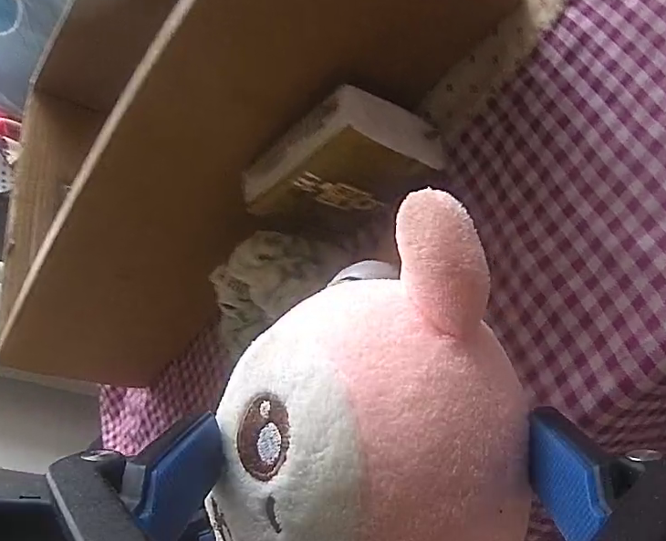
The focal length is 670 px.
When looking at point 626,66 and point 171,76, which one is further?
point 171,76

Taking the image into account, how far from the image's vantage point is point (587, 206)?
0.225m

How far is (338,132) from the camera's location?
258mm

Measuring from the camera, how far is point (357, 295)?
129mm

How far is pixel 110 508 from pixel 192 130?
23.0cm

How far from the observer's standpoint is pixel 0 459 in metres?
1.240

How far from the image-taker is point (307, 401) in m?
0.116

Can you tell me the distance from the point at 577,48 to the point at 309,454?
0.196 meters

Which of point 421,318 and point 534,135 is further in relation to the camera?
point 534,135

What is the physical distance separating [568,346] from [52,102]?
0.506 metres

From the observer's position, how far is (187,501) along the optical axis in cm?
10.8

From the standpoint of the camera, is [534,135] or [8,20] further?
[8,20]

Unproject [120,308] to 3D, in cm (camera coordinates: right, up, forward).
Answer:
(-12.4, -2.2, 38.8)

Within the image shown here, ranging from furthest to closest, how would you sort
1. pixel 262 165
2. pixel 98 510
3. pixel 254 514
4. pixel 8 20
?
pixel 8 20 → pixel 262 165 → pixel 254 514 → pixel 98 510

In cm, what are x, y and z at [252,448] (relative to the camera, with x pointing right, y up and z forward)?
(-1.5, -3.3, 12.4)

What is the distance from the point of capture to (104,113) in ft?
1.951

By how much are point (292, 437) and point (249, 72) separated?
18.9 cm

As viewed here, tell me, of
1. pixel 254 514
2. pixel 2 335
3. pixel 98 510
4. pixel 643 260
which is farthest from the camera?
pixel 2 335

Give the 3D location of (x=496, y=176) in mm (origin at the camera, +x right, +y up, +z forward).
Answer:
(64, 37, 261)

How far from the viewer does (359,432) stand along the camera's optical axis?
0.362 feet

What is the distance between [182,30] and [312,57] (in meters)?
0.054

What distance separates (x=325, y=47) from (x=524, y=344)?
0.458 ft

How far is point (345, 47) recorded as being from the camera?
26.8 cm
